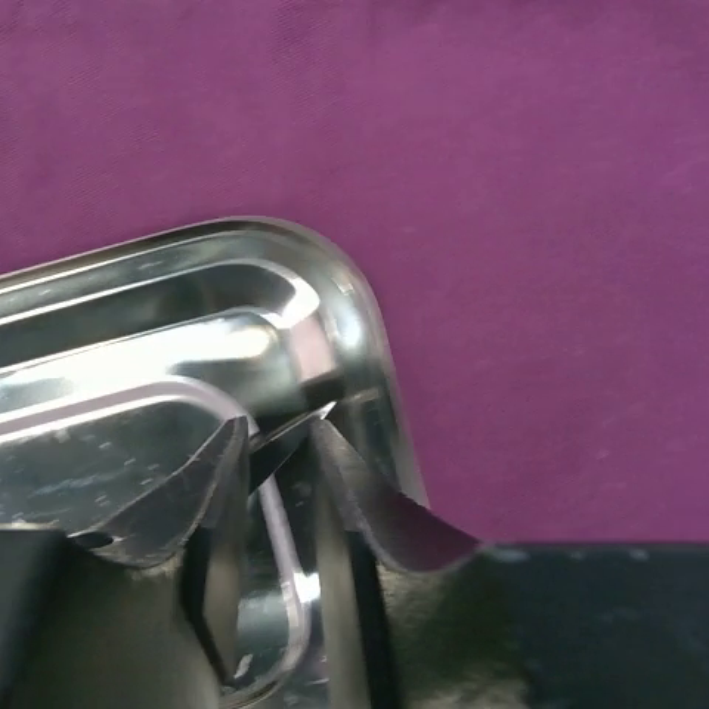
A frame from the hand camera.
Input: How much further along its pointing direction must the tool tip go to reach the level of the cloth at x=523, y=163?
Output: 49 millimetres.
Input: Side of the cloth at x=523, y=163 with respect to the end effector: left or right?
Output: Right.
